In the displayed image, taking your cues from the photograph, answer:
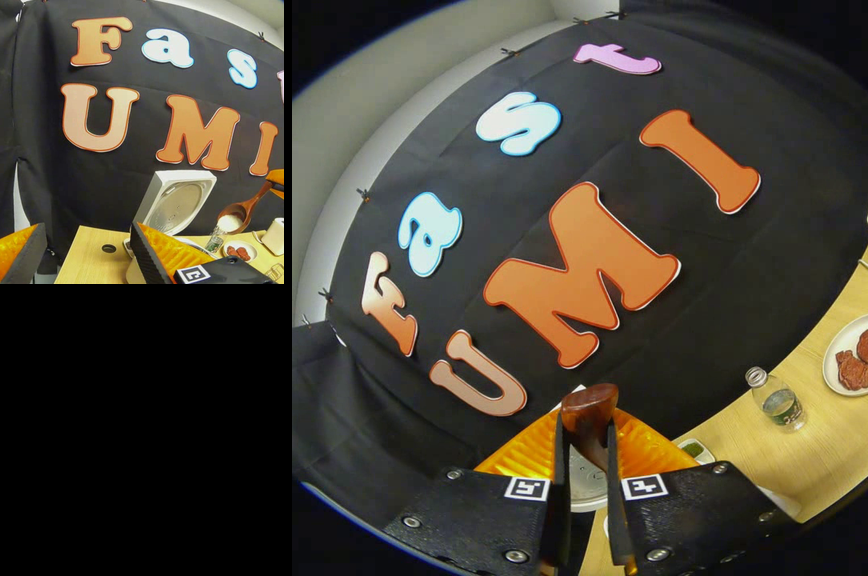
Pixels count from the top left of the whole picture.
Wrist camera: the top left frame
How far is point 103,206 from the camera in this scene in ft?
2.680

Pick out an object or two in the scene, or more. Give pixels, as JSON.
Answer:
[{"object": "wooden spoon", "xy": [248, 206]}, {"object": "white toaster", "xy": [277, 235]}, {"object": "small water bottle", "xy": [214, 240]}]

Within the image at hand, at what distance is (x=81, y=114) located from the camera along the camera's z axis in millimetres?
741

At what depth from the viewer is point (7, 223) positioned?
64.3 cm

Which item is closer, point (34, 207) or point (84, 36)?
point (84, 36)

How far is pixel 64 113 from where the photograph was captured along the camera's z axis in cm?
74.0

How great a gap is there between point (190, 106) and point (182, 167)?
295mm

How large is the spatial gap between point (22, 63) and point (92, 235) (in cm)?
97.6

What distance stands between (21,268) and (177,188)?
0.402 metres

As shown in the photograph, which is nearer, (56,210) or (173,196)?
(173,196)

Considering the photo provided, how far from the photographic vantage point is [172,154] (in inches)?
30.29

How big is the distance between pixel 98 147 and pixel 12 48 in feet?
2.293

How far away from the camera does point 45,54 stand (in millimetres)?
708

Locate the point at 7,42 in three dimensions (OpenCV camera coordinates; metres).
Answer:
(-0.560, -0.554, 0.555)

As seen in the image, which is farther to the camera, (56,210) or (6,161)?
(56,210)

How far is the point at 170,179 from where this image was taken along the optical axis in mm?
396

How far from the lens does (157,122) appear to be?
2.465ft

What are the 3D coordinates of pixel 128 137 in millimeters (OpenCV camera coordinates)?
(-55, -20, 755)
